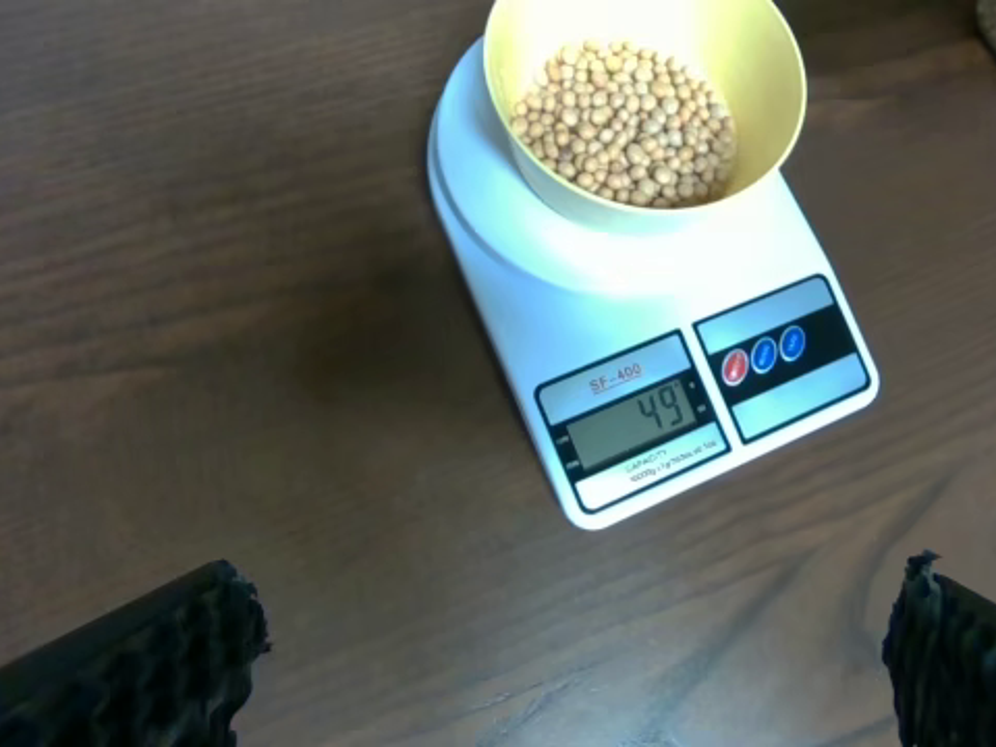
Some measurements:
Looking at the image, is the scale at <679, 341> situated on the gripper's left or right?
right
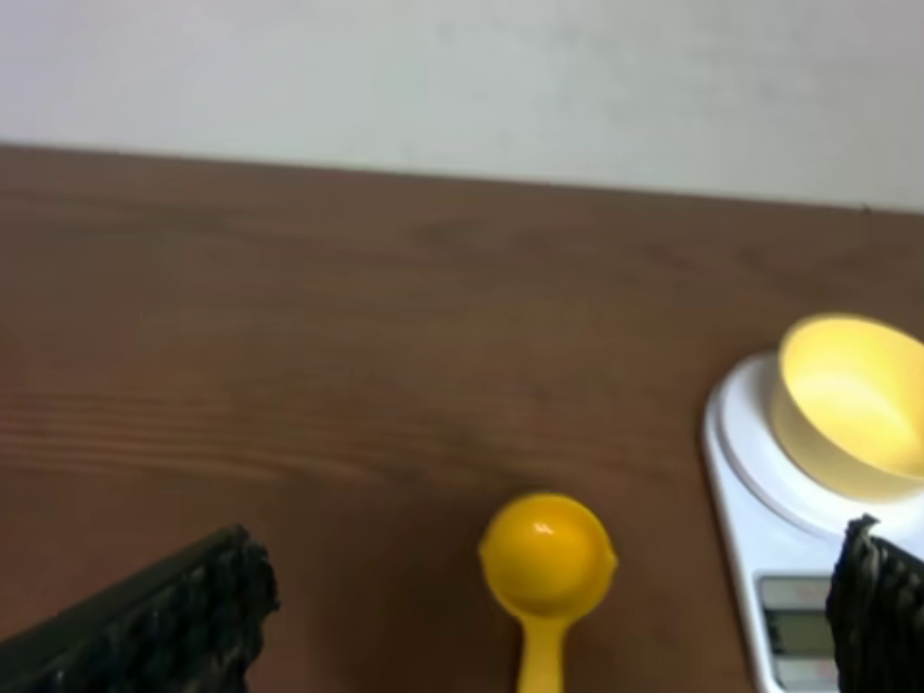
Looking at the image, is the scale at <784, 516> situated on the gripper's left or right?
right
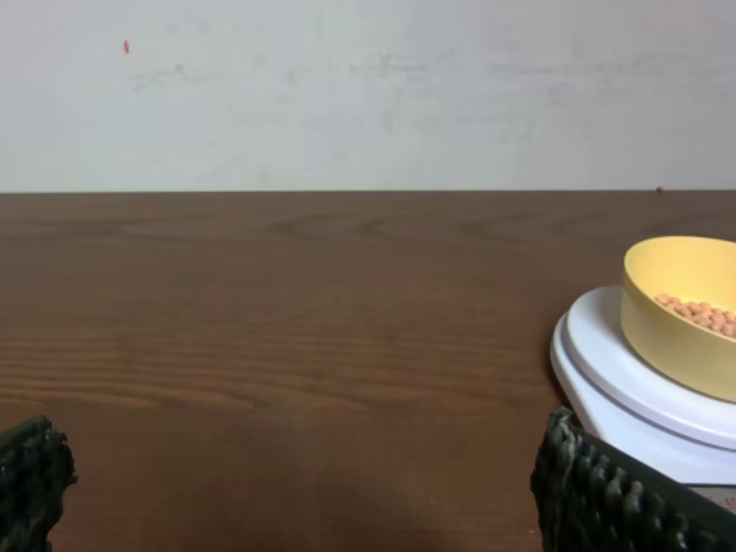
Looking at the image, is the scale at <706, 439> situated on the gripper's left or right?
right
